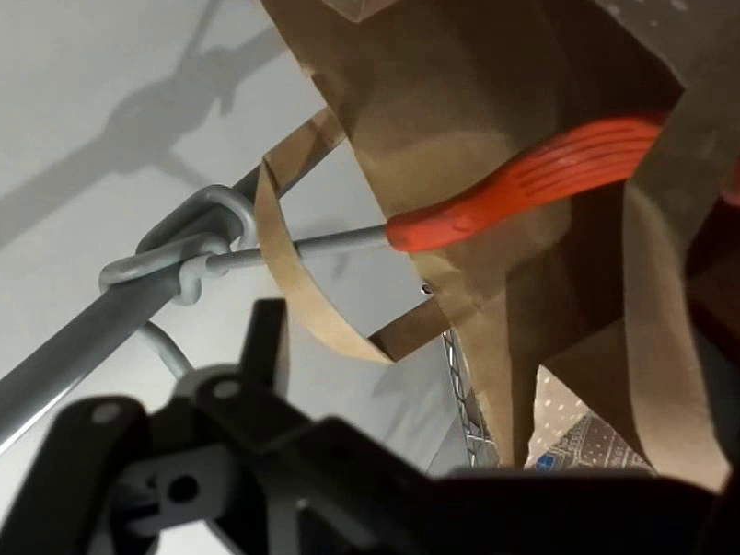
**Question:** Tell me the distance from the viewpoint to the red-gripped hook near (537, 174).
**Answer:** About 0.228 m.

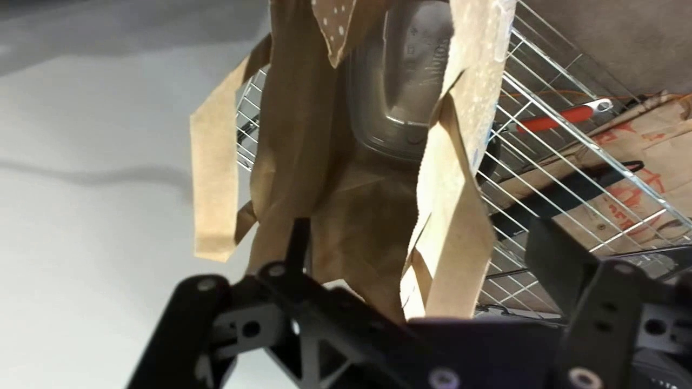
**Question:** Tell me the distance from the viewpoint to pixel (74, 322).
**Answer:** About 0.557 m.

